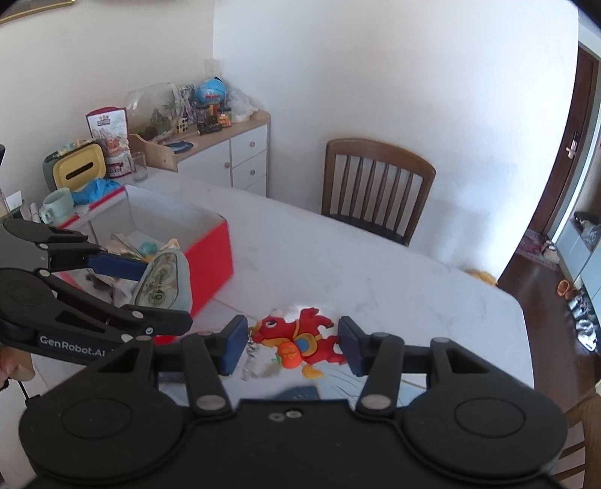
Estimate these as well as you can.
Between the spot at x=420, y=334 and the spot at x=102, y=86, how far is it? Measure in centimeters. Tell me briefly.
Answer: From the spot at x=102, y=86 to the spot at x=420, y=334 it is 119.1 centimeters.
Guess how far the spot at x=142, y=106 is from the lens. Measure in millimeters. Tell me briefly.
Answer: The distance between the lens and the spot at x=142, y=106 is 814 millimeters.
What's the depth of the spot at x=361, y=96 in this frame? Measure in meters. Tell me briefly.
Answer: In this image, the depth of the spot at x=361, y=96 is roughly 0.984 meters.
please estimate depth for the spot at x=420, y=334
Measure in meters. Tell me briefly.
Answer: The depth of the spot at x=420, y=334 is 0.384 meters.
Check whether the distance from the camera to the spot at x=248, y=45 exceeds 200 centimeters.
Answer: No
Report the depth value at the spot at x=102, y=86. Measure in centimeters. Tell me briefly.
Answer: In this image, the depth of the spot at x=102, y=86 is roughly 69.4 centimeters.
